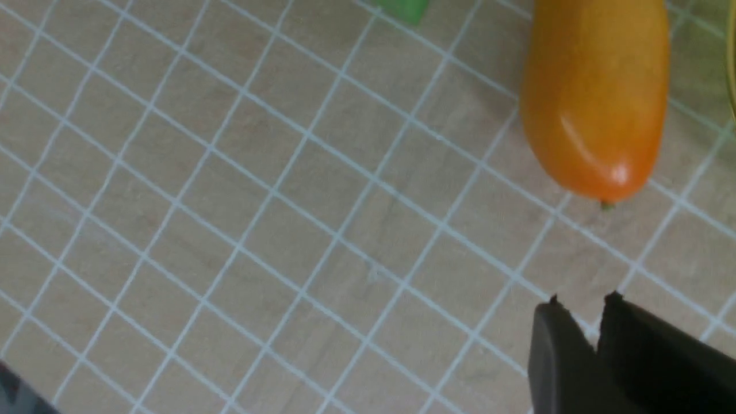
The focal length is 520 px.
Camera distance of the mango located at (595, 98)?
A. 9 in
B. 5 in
A.
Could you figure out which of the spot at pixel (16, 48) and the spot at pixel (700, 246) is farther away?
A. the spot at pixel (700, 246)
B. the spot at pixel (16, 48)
B.
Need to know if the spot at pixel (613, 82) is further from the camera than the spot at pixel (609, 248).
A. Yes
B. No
B.
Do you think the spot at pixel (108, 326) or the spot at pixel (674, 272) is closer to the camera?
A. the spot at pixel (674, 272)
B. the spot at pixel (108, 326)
A.
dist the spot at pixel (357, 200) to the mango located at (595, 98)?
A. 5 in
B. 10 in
A.
